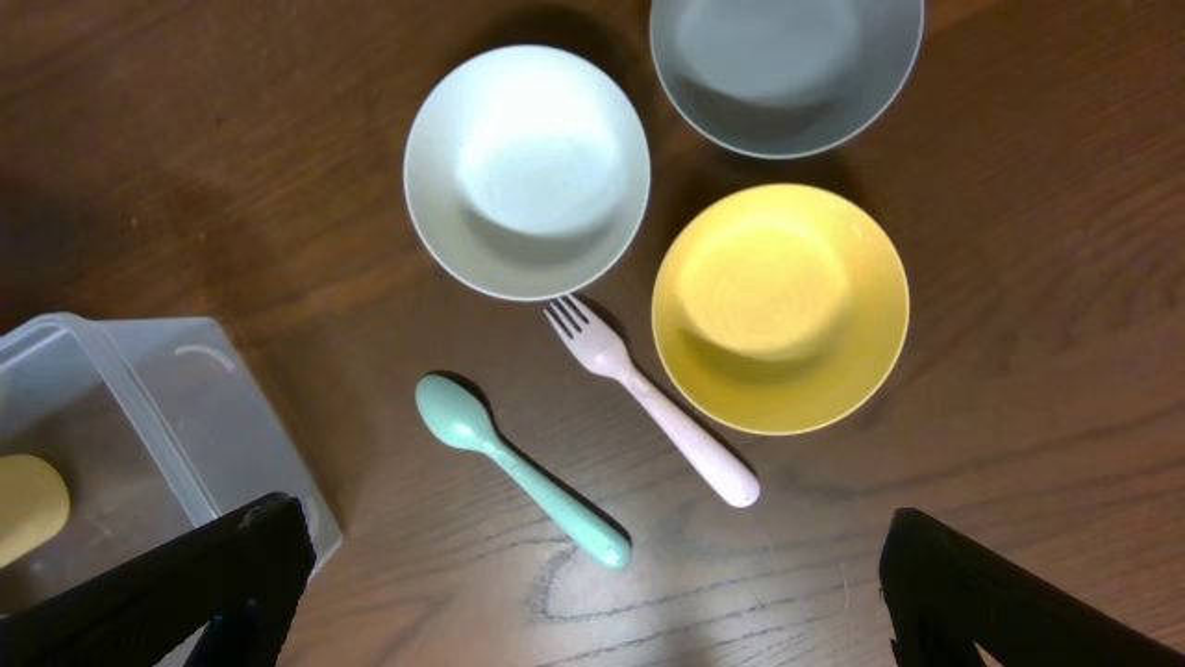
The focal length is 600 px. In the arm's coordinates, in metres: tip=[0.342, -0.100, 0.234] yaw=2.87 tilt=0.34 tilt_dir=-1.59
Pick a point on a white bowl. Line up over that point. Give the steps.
White bowl: pixel (528, 156)
Spot straight below the gripper: (628, 353)
Offset right in the picture: about -0.056 m
Offset up in the picture: about 0.107 m
Picture right, in the arm's axes = (cos(yaw), sin(yaw)) = (cos(2.87), sin(2.87)) = (-0.963, 0.268)
Picture up, in the arm's axes = (-sin(yaw), cos(yaw)) = (-0.268, -0.963)
Move = offset right * picture right + offset up * picture up = -0.056 * (-0.963, 0.268) + 0.107 * (-0.268, -0.963) = (0.025, -0.118) m
New position = tip + move = (0.342, -0.100) + (0.025, -0.118) = (0.367, -0.218) m
Length of the move = sqrt(0.025^2 + (-0.118)^2) = 0.121 m
Lined up before the move (within 0.02 m)? 0.121 >= 0.02, so no
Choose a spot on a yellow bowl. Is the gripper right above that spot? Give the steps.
Yellow bowl: pixel (780, 288)
Spot straight below the gripper: (628, 353)
Offset right in the picture: about 0.081 m
Offset up in the picture: about 0.036 m
Picture right, in the arm's axes = (cos(yaw), sin(yaw)) = (cos(2.87), sin(2.87)) = (-0.963, 0.268)
Picture up, in the arm's axes = (-sin(yaw), cos(yaw)) = (-0.268, -0.963)
Move = offset right * picture right + offset up * picture up = 0.081 * (-0.963, 0.268) + 0.036 * (-0.268, -0.963) = (-0.088, -0.013) m
New position = tip + move = (0.342, -0.100) + (-0.088, -0.013) = (0.254, -0.113) m
Length of the move = sqrt((-0.088)^2 + (-0.013)^2) = 0.089 m
Lined up (within 0.02 m)? 0.089 >= 0.02, so no
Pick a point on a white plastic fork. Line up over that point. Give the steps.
White plastic fork: pixel (589, 339)
Spot straight below the gripper: (628, 353)
Offset right in the picture: about -0.022 m
Offset up in the picture: about 0.006 m
Picture right, in the arm's axes = (cos(yaw), sin(yaw)) = (cos(2.87), sin(2.87)) = (-0.963, 0.268)
Picture up, in the arm's axes = (-sin(yaw), cos(yaw)) = (-0.268, -0.963)
Move = offset right * picture right + offset up * picture up = -0.022 * (-0.963, 0.268) + 0.006 * (-0.268, -0.963) = (0.020, -0.012) m
New position = tip + move = (0.342, -0.100) + (0.020, -0.012) = (0.362, -0.112) m
Length of the move = sqrt(0.020^2 + (-0.012)^2) = 0.023 m
Lined up before the move (within 0.02 m)? 0.023 >= 0.02, so no
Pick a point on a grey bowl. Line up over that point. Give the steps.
Grey bowl: pixel (784, 71)
Spot straight below the gripper: (628, 353)
Offset right in the picture: about 0.079 m
Offset up in the picture: about 0.149 m
Picture right, in the arm's axes = (cos(yaw), sin(yaw)) = (cos(2.87), sin(2.87)) = (-0.963, 0.268)
Picture up, in the arm's axes = (-sin(yaw), cos(yaw)) = (-0.268, -0.963)
Move = offset right * picture right + offset up * picture up = 0.079 * (-0.963, 0.268) + 0.149 * (-0.268, -0.963) = (-0.116, -0.122) m
New position = tip + move = (0.342, -0.100) + (-0.116, -0.122) = (0.226, -0.222) m
Length of the move = sqrt((-0.116)^2 + (-0.122)^2) = 0.168 m
Lined up before the move (within 0.02 m)? 0.168 >= 0.02, so no
